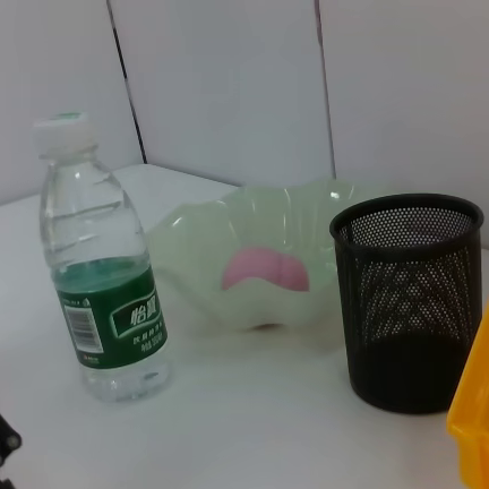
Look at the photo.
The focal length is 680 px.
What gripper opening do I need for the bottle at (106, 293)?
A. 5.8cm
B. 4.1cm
A
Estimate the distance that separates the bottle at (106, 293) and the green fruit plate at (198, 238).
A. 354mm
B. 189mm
B
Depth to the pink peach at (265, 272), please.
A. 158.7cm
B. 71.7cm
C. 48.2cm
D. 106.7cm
C
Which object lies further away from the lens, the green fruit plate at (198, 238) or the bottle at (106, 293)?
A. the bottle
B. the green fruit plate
B
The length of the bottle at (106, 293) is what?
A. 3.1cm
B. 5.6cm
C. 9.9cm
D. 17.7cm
D
